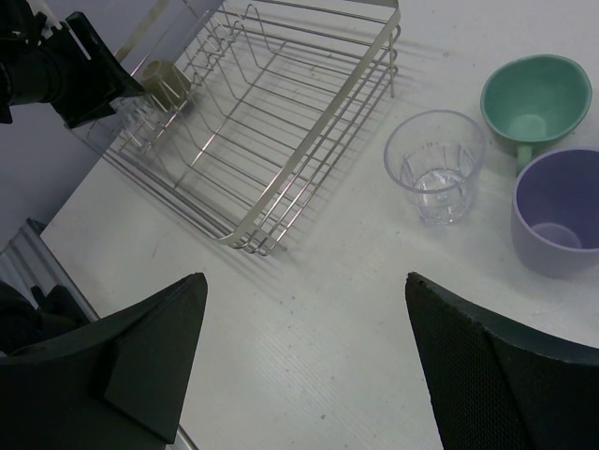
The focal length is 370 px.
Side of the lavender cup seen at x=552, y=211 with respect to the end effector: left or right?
It's right for the lavender cup seen at x=552, y=211.
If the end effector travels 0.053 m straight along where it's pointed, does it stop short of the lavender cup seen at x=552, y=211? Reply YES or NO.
YES.
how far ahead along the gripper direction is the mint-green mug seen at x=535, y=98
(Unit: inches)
Estimated 9.7 in.
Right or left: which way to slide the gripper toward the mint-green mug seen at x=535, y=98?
Easy: right.
